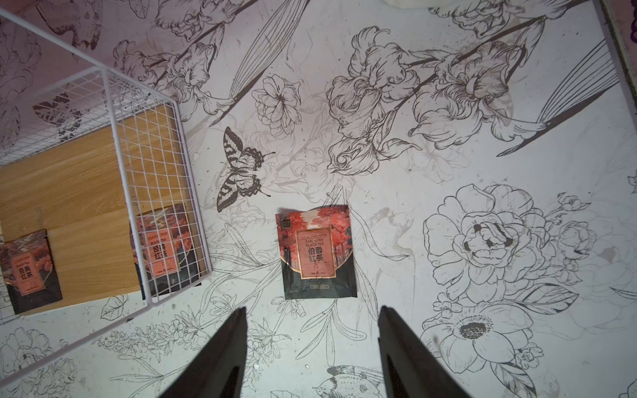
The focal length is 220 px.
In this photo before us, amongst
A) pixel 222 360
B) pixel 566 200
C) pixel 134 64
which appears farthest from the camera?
pixel 134 64

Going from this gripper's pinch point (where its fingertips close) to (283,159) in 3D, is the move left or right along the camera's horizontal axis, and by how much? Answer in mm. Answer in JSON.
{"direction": "left", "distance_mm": 34}

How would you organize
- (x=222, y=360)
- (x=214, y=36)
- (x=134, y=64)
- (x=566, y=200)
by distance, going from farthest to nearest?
(x=134, y=64), (x=214, y=36), (x=566, y=200), (x=222, y=360)

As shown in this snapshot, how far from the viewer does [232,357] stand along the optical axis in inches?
3.28

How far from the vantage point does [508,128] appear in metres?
0.21

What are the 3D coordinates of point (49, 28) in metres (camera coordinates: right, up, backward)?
(-0.360, 0.212, -0.304)

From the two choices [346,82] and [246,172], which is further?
[246,172]

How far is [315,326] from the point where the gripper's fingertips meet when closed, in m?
0.17

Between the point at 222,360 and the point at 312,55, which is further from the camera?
the point at 312,55

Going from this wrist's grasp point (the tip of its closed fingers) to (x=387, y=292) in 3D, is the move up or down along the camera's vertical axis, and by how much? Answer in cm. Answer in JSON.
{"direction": "down", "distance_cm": 4.3}

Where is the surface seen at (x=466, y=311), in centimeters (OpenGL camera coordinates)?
(15.0, -10.5, -21.8)

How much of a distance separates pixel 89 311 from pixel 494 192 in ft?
1.65

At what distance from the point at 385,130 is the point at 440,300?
16.8 centimetres

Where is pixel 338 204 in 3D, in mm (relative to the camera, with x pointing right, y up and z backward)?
(27, -9, -238)

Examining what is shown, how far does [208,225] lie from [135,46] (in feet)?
0.75

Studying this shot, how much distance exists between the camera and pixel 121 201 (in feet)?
0.89

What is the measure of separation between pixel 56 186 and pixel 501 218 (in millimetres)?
515

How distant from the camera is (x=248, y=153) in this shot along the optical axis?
0.836ft

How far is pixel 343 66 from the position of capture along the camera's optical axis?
0.23 meters

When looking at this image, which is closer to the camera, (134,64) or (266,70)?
(266,70)

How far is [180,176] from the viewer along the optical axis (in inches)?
10.10

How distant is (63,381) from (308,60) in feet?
1.67

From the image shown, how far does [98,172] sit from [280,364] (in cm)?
30.9

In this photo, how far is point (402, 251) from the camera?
227 millimetres

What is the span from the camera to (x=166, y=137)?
259 mm

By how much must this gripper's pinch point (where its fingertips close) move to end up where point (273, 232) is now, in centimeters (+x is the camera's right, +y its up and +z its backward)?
(-4.6, 1.2, -15.7)

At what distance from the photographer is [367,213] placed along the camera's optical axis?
9.16 inches
